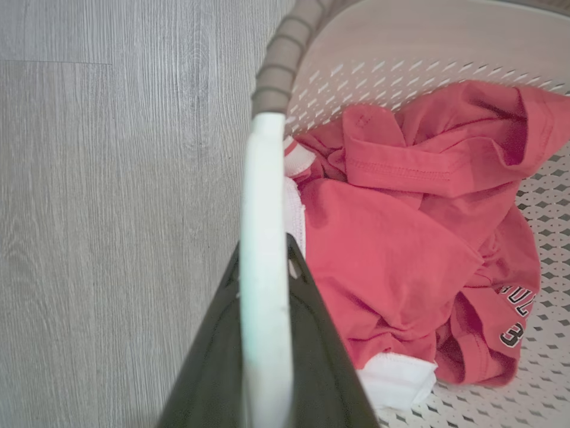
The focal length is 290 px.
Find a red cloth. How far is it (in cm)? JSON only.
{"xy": [423, 256], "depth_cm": 18.0}
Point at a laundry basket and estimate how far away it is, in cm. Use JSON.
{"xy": [394, 48], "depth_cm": 14.1}
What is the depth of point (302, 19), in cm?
8.8
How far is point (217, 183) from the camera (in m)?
0.394
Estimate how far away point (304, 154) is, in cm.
18.4
